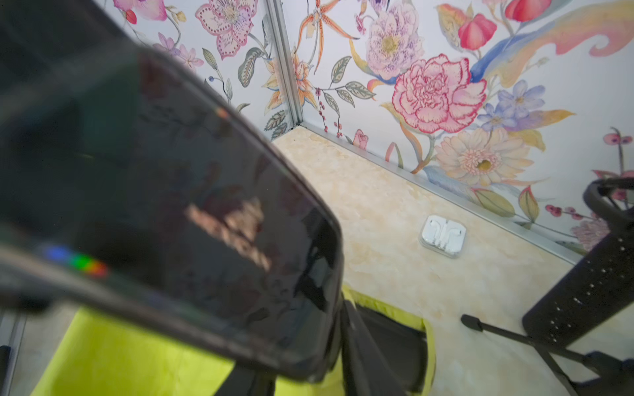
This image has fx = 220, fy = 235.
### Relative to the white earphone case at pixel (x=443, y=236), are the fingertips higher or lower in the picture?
lower

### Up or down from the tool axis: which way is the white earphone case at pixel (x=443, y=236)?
down

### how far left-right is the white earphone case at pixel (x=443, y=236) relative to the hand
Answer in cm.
right by 21.3 cm

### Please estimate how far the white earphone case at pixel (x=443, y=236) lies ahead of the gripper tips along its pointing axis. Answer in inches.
approx. 8.9 in

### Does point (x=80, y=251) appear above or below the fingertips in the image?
above

